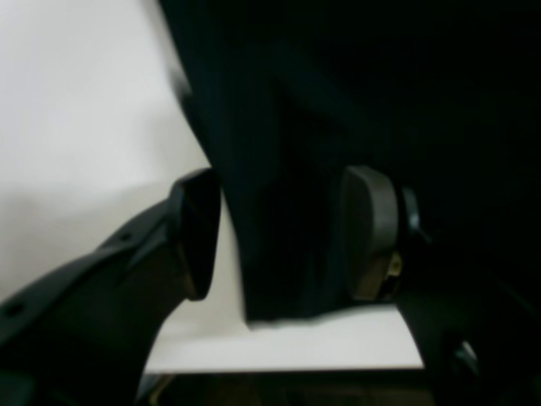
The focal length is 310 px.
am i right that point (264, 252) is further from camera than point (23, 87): No.
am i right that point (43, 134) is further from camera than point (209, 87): Yes.
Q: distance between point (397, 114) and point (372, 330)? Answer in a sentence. I'd say 10.9cm.
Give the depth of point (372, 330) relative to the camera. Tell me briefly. About 15.7cm.
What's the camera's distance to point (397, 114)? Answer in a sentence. It's roughly 13.8cm from the lens.
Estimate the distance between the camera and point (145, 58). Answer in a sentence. I'd say 16.1cm.
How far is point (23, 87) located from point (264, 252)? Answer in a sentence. It's about 18.3cm.
